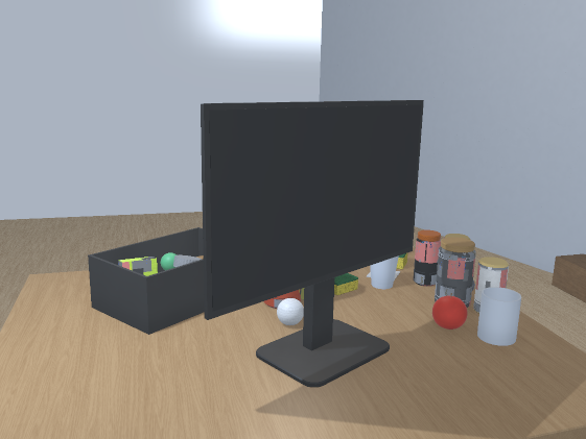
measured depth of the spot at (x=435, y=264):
139.2 cm
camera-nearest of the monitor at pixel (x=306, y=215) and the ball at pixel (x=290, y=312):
the monitor
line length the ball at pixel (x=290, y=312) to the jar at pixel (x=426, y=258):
41.5 cm
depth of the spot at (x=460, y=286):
124.8 cm
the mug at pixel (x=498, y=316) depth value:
109.2 cm
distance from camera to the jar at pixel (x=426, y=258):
138.6 cm
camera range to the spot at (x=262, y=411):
89.6 cm
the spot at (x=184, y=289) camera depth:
119.6 cm
